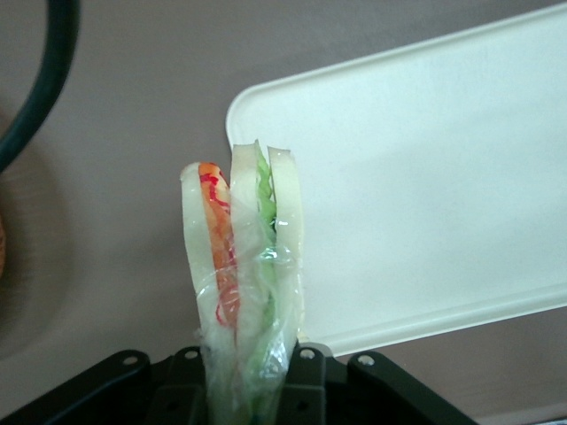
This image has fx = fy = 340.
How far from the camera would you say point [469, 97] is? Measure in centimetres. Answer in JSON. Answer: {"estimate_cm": 30.1}
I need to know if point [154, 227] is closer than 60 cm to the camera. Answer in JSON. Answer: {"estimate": true}
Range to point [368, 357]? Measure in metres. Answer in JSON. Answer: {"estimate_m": 0.106}
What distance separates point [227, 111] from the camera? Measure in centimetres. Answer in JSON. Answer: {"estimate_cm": 30.6}
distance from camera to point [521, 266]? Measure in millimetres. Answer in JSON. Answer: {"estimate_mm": 333}
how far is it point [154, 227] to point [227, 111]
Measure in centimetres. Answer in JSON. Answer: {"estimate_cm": 13.0}
